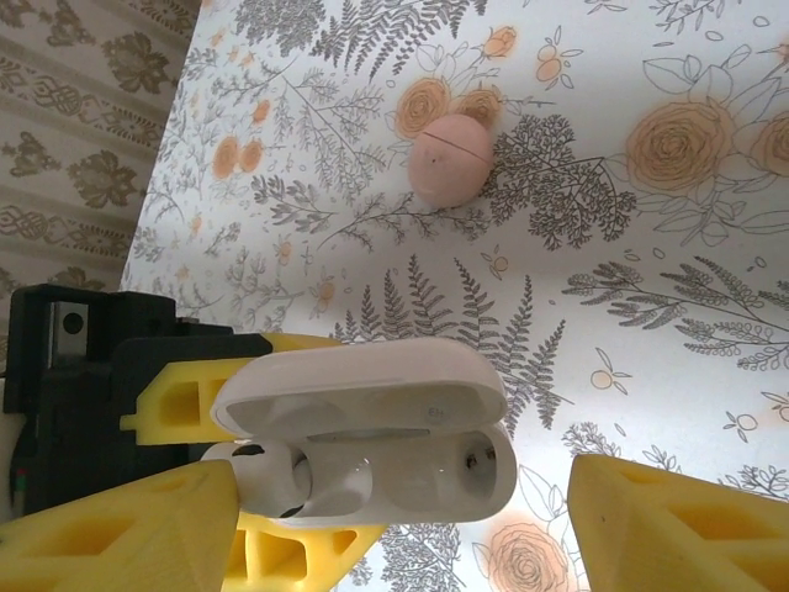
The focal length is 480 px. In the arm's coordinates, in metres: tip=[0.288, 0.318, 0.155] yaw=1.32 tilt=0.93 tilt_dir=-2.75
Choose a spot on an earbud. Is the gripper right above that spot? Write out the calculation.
Earbud: pixel (273, 482)
Spot straight below the gripper: (425, 475)
Error right in the image ≈ -0.024 m
Error up in the image ≈ -0.001 m
Image right, in the arm's axes = (cos(yaw), sin(yaw)) = (cos(1.32), sin(1.32)) = (0.248, 0.969)
Image up, in the arm's axes = (-sin(yaw), cos(yaw)) = (-0.969, 0.248)
Move = error right × image right + error up × image up = -0.024 × (0.248, 0.969) + (-0.001) × (-0.969, 0.248) = (-0.005, -0.024) m
New position = tip + move = (0.288, 0.318) + (-0.005, -0.024) = (0.283, 0.294) m
Length of the move = √((-0.005)² + (-0.024)²) = 0.025 m
Lined up (within 0.02 m)? 0.025 ≥ 0.02, so no
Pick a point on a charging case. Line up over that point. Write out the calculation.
Charging case: pixel (371, 395)
Spot straight below the gripper: (425, 475)
Error right in the image ≈ 0.000 m
Error up in the image ≈ 0.016 m
Image right, in the arm's axes = (cos(yaw), sin(yaw)) = (cos(1.32), sin(1.32)) = (0.248, 0.969)
Image up, in the arm's axes = (-sin(yaw), cos(yaw)) = (-0.969, 0.248)
Move = error right × image right + error up × image up = 0.000 × (0.248, 0.969) + 0.016 × (-0.969, 0.248) = (-0.016, 0.004) m
New position = tip + move = (0.288, 0.318) + (-0.016, 0.004) = (0.272, 0.322) m
Length of the move = √((-0.016)² + 0.004²) = 0.016 m
Lined up before moving (within 0.02 m)? 0.016 < 0.02, so yes
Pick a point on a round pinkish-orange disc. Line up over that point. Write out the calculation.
Round pinkish-orange disc: pixel (453, 162)
Spot straight below the gripper: (425, 475)
Error right in the image ≈ -0.053 m, ignoring height (the point only appears right of the landing spot because of the viewpoint)
Error up in the image ≈ 0.139 m
Image right, in the arm's axes = (cos(yaw), sin(yaw)) = (cos(1.32), sin(1.32)) = (0.248, 0.969)
Image up, in the arm's axes = (-sin(yaw), cos(yaw)) = (-0.969, 0.248)
Move = error right × image right + error up × image up = -0.053 × (0.248, 0.969) + 0.139 × (-0.969, 0.248) = (-0.148, -0.017) m
New position = tip + move = (0.288, 0.318) + (-0.148, -0.017) = (0.140, 0.301) m
Length of the move = √((-0.148)² + (-0.017)²) = 0.149 m
Lined up before moving (within 0.02 m)? 0.149 ≥ 0.02, so no
